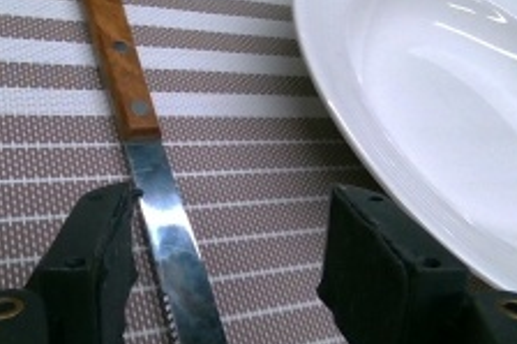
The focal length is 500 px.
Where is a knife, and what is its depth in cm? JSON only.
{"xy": [195, 324], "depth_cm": 14.4}
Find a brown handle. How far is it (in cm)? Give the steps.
Pixel: (137, 118)
Edges: (92, 44), (130, 33)
Apparent span = √((130 - 92)² + (44 - 33)²) = 40 px
True span ≈ 1.4 cm
Distance from the camera = focal length · true span / apparent span = 500 · 1.4 / 40 = 17.5 cm
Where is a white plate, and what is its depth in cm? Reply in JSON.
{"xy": [511, 130], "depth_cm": 23.8}
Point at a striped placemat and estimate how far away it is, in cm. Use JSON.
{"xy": [21, 139], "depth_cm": 15.9}
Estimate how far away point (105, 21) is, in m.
0.18
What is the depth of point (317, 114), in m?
0.21
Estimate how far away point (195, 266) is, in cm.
15.3
